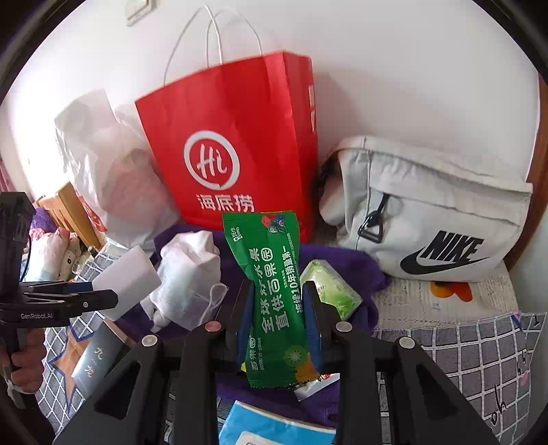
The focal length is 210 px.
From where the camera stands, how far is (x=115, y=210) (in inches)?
10.89

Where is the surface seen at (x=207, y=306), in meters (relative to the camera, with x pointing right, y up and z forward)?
(-0.088, -0.092, 0.242)

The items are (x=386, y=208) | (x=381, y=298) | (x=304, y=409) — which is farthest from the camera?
(x=381, y=298)

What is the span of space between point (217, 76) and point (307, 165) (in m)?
0.154

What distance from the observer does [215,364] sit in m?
0.061

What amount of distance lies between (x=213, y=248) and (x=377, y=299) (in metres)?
0.240

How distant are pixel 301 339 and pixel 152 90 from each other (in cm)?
47.2

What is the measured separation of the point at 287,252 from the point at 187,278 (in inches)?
6.88

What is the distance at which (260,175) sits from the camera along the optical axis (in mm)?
243

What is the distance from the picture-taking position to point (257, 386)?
92 mm

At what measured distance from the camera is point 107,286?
6.29 inches

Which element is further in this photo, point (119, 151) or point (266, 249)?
point (119, 151)

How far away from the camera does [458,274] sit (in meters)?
0.212

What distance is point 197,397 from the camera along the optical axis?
0.040 meters

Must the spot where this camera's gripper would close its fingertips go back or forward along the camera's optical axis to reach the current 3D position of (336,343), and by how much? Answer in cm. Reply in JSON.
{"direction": "back", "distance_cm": 6.1}

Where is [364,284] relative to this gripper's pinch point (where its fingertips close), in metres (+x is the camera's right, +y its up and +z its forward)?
(0.097, -0.023, 0.095)

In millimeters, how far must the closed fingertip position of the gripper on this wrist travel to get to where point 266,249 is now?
28

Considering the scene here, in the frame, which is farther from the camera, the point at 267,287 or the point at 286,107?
the point at 286,107

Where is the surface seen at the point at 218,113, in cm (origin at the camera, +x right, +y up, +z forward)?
(-6.7, 13.4, 20.1)

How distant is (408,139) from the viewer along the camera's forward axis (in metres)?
0.262

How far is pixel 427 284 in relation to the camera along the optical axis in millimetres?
245

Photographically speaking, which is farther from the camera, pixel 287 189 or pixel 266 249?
pixel 287 189

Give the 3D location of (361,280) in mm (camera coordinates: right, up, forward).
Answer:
(98, -56, 232)

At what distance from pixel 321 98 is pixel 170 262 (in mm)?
321

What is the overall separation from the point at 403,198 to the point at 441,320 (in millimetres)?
172

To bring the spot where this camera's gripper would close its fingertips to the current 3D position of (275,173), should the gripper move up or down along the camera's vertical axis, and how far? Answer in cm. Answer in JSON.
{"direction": "up", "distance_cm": 10.5}

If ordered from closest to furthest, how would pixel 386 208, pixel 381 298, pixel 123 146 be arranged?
pixel 386 208
pixel 381 298
pixel 123 146
